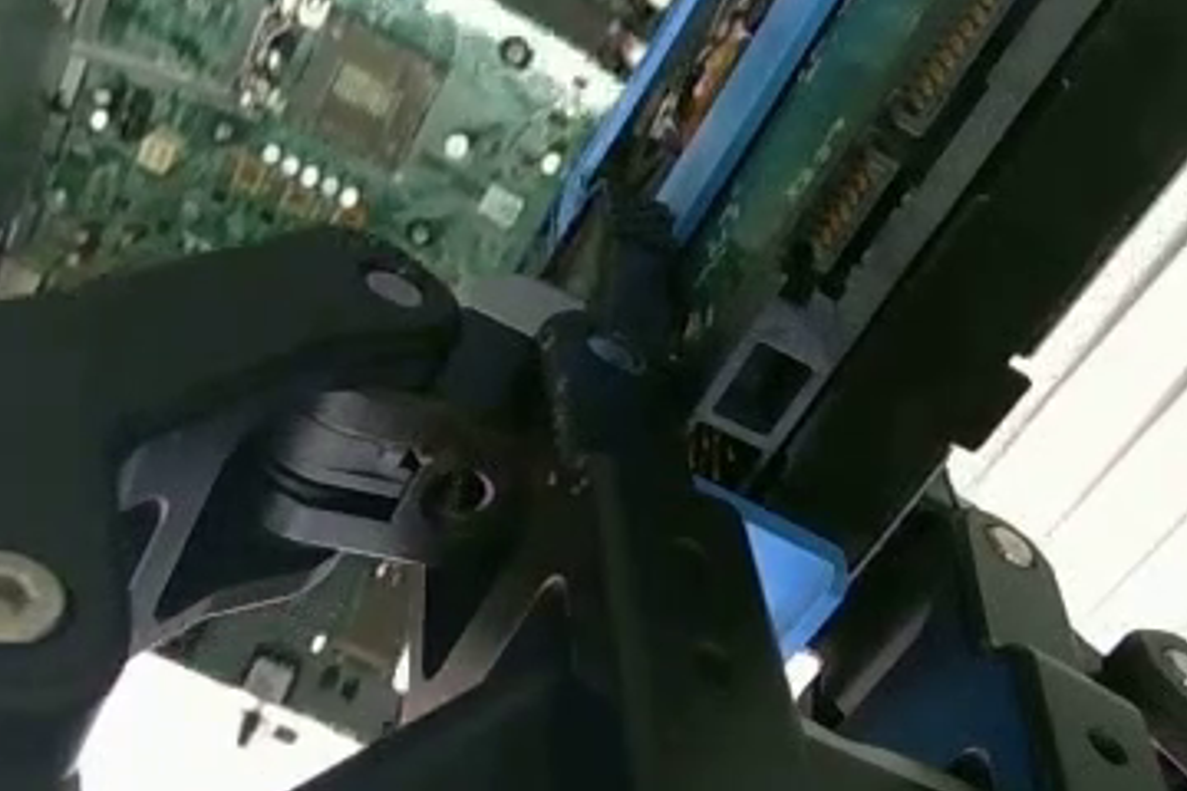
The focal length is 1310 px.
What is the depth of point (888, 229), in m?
0.111
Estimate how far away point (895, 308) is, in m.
0.113
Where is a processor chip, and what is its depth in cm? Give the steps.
Location: (364, 93)
Opposite edges: (307, 64), (420, 120)
Span in the image = √((420 − 307)² + (120 − 64)²) = 126 px
Physical span ≈ 4.0 cm
Distance = focal length × physical span / span in the image = 1310 × 4.0 / 126 = 41.6 cm
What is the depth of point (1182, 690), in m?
0.113
